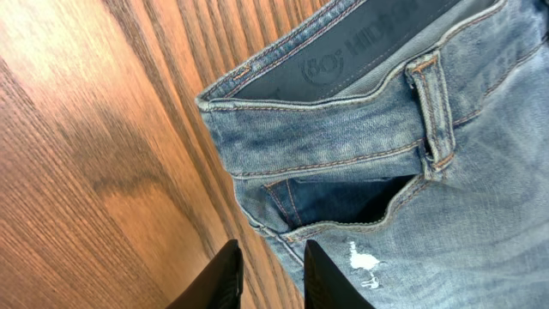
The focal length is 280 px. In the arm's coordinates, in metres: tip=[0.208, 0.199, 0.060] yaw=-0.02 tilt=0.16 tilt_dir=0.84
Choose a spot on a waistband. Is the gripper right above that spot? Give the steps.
Waistband: at (279, 137)
Spot straight below the gripper: (261, 175)
Gap right in the picture ≈ 0.010 m
Gap up in the picture ≈ 0.022 m
Picture right, in the arm's axes = (cos(yaw), sin(yaw)) = (cos(-0.02), sin(-0.02)) = (1.000, -0.020)
Picture up, in the arm's axes = (-sin(yaw), cos(yaw)) = (0.020, 1.000)
Move = gap right × picture right + gap up × picture up = 0.010 × (1.000, -0.020) + 0.022 × (0.020, 1.000) = (0.010, 0.022) m
Goal = tip + move = (0.208, 0.199) + (0.010, 0.022) = (0.218, 0.221) m
Distance to move = √(0.010² + 0.022²) = 0.024 m
Lined up (within 0.02 m)? 0.024 ≥ 0.02, so no
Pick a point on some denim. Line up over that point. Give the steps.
Denim: at (391, 170)
Spot straight below the gripper: (261, 175)
Gap right in the picture ≈ 0.076 m
Gap up in the picture ≈ 0.003 m
Picture right, in the arm's axes = (cos(yaw), sin(yaw)) = (cos(-0.02), sin(-0.02)) = (1.000, -0.020)
Picture up, in the arm's axes = (-sin(yaw), cos(yaw)) = (0.020, 1.000)
Move = gap right × picture right + gap up × picture up = 0.076 × (1.000, -0.020) + 0.003 × (0.020, 1.000) = (0.076, 0.001) m
Goal = tip + move = (0.208, 0.199) + (0.076, 0.001) = (0.284, 0.200) m
Distance to move = √(0.076² + 0.001²) = 0.076 m
Lined up already (within 0.02 m)? 0.076 ≥ 0.02, so no
